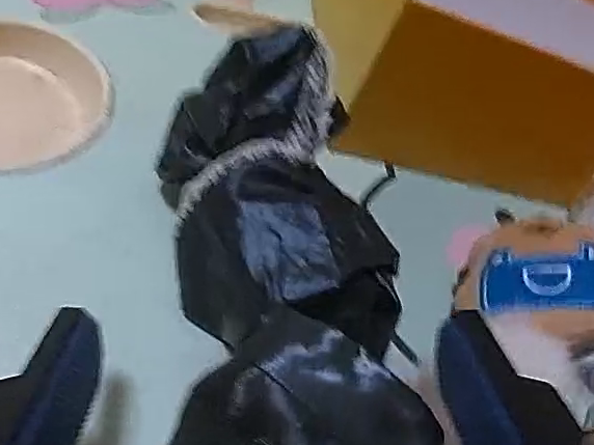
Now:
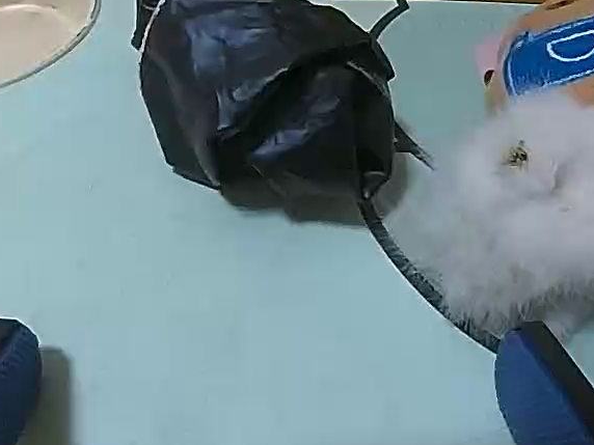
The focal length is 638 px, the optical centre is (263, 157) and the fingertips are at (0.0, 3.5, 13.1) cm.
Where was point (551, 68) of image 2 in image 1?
[524, 295]
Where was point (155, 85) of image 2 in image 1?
[194, 248]
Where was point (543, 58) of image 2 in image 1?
[518, 283]
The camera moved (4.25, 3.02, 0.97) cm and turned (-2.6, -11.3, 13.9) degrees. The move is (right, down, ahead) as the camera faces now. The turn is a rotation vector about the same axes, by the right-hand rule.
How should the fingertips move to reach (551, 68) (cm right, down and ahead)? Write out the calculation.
Same point in image 1: (524, 295)
Lens distortion: noticeable, but triangulation still works here
Without the rotation = (524, 295) rotated by (2.6, 11.3, -13.9) degrees = (709, 189)
Disparity in x = 709 - 551 = 158 px
Pixels from centre = 709 - 263 = 446 px
Depth = (focal length * move right - pixels from centre * move ahead) / disparity = (638 * 4.25 - 446 * 0.97) / 158 = (2711.5 - 432.62) / 158 = 2278.88 / 158 = 14.4 cm
Right of the camera ~ 7.1 cm
Down from the camera ~ -2.2 cm
From the fingertips = (right, down, depth) - fingertips = (7.1, -2.2, 14.4) - (0.0, 3.5, 13.1) = (7.1, -5.7, 1.3) cm
Between the fingers? no
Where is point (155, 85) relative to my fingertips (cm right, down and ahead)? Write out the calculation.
Same point in image 1: (194, 248)
Lens distortion: small
Without the rotation = (194, 248) rotated by (2.6, 11.3, -13.9) degrees = (339, 218)
Disparity in x = 339 - 155 = 184 px
Pixels from centre = 339 - 263 = 76 px
Depth = (focal length * move right - pixels from centre * move ahead) / disparity = (638 * 4.25 - 76 * 0.97) / 184 = (2711.5 - 73.72) / 184 = 2637.78 / 184 = 14.3 cm
Right of the camera = (x - centre x) * depth / focal length = (155 - 263) * 14.3 / 638 = -2.4 cm
Down from the camera = (y - centre y) * depth / focal length = (85 - 157) * 14.3 / 638 = -1.6 cm
From the fingertips = (right, down, depth) - fingertips = (-2.4, -1.6, 14.3) - (0.0, 3.5, 13.1) = (-2.4, -5.1, 1.2) cm
Between the fingers? no
